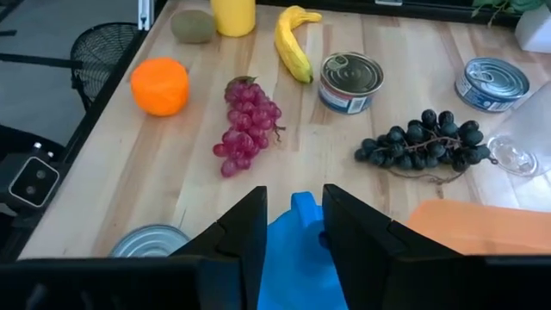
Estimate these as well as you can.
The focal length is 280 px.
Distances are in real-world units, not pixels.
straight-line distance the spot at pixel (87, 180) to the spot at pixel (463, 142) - 45 centimetres
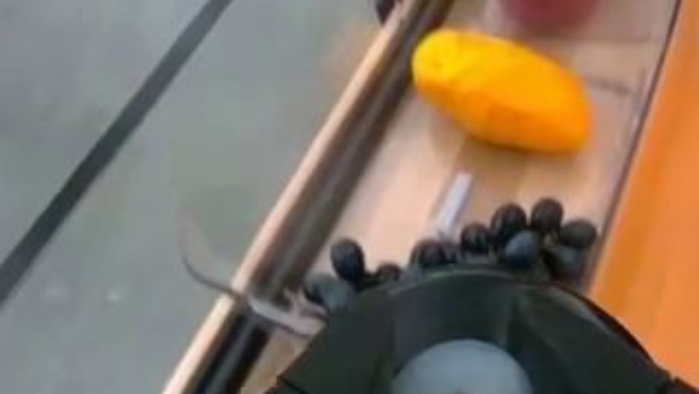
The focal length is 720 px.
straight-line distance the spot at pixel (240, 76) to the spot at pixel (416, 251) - 156 centimetres
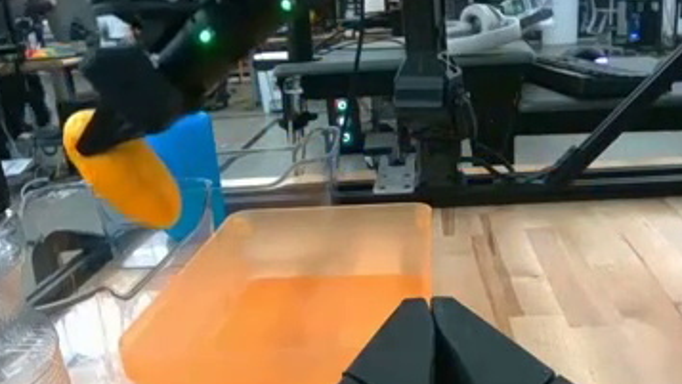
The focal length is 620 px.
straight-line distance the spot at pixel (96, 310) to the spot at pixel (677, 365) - 47 centimetres
